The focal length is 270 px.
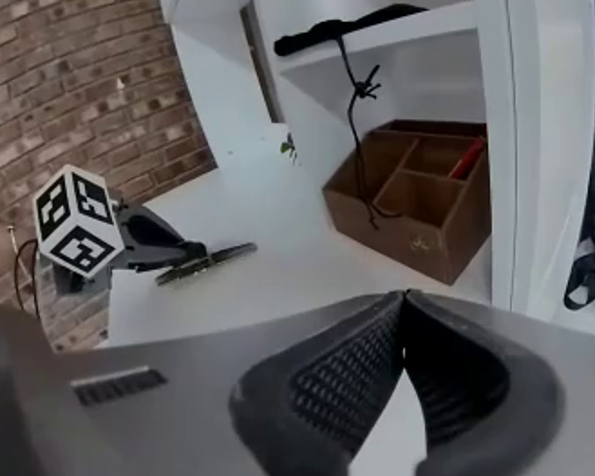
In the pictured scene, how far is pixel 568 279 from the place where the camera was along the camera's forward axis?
44.4 centimetres

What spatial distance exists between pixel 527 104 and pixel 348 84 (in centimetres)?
28.5

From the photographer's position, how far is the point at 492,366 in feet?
0.203

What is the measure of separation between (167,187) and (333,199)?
2.885 feet

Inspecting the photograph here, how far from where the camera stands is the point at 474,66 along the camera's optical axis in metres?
0.336

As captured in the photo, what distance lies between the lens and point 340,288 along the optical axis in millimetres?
322

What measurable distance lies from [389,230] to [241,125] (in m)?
0.822

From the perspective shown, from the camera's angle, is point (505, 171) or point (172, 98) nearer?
point (505, 171)

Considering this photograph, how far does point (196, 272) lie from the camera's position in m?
0.448

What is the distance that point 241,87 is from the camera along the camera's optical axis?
889mm

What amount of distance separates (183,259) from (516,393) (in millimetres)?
427

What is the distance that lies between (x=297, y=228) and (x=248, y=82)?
695mm

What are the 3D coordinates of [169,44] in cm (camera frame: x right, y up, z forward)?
(-50.8, 62.0, 84.5)

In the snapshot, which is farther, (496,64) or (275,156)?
(275,156)

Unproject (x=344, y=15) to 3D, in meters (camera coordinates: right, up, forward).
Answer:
(0.040, 0.293, 0.289)

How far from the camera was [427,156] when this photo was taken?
0.943 ft

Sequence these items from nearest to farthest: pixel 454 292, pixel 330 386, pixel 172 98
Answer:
pixel 330 386 → pixel 454 292 → pixel 172 98

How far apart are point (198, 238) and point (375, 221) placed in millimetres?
392

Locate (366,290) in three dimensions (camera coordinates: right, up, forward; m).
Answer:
(0.071, -0.059, 0.301)

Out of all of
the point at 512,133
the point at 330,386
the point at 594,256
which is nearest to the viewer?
the point at 330,386

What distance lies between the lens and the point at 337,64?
312 millimetres

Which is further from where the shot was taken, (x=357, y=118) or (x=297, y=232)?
(x=297, y=232)

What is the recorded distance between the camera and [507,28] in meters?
0.075
